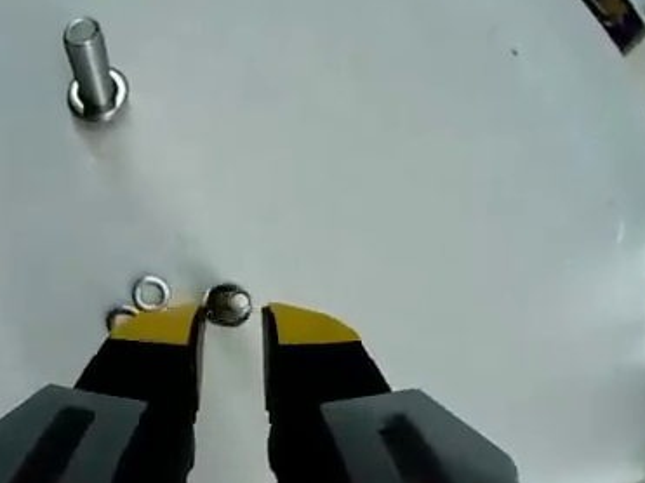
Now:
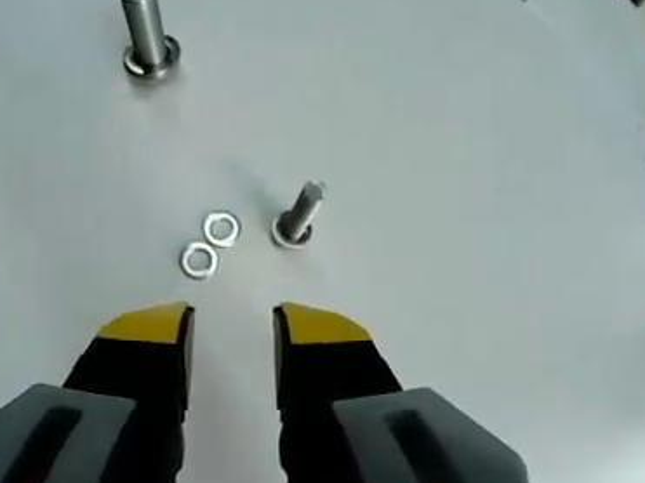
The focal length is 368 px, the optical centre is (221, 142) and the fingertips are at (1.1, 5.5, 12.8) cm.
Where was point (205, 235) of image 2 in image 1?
[135, 299]
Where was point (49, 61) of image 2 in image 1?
out of view
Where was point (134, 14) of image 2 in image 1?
[78, 56]
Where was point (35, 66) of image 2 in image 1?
out of view
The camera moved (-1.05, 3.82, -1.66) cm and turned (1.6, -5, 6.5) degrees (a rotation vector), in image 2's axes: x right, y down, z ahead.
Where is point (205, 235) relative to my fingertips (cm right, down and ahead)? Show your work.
In image 1: (135, 299)
Lens distortion: too large to triangulate
Depth ≈ 18.3 cm
Right of the camera = (x − centre x) × depth / focal length = (205 − 221) × 18.3 / 368 = -0.8 cm
Down from the camera = (y − centre y) × depth / focal length = (235 − 142) × 18.3 / 368 = 4.6 cm
Offset = (right, down, depth) − fingertips = (-0.8, 4.6, 18.3) − (1.1, 5.5, 12.8) = (-1.9, -0.9, 5.5) cm
Between the fingers? no
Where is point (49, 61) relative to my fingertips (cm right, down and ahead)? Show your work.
In image 1: out of view, so can't triangulate
Depth ≈ 24.5 cm
Right of the camera ≈ -12.6 cm
Down from the camera ≈ -6.0 cm
Offset = (right, down, depth) − fingertips = (-12.6, -6.0, 24.5) − (1.1, 5.5, 12.8) = (-13.7, -11.5, 11.7) cm
Between the fingers? no
